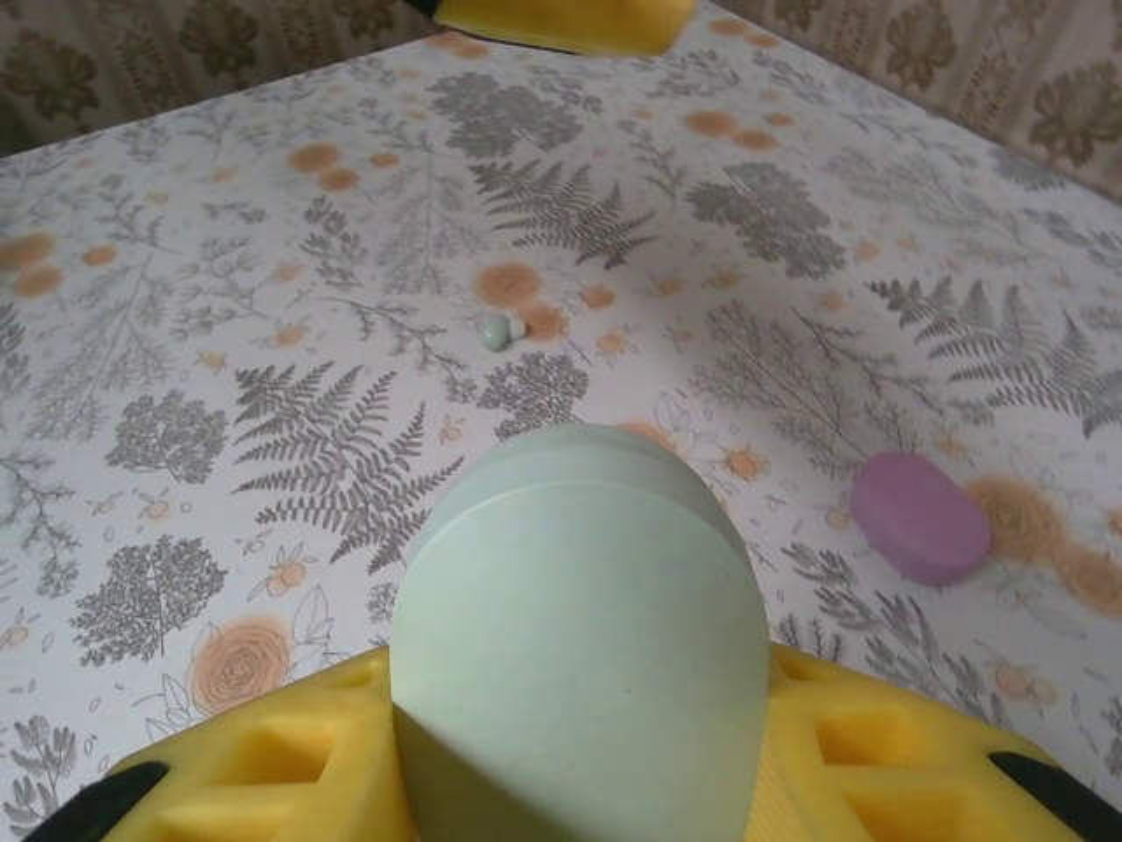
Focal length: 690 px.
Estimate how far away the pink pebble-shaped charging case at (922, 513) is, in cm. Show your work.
Physical size ≈ 4.4 cm
Endpoints: (883, 553), (954, 482)
Size in pixels = sqrt((954 - 883)^2 + (553 - 482)^2) = 100 px
Depth = focal length * physical size / size in pixels = 690 * 4.4 / 100 = 30.4 cm
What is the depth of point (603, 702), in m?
0.07
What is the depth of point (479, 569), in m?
0.07
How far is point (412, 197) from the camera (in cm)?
48.1
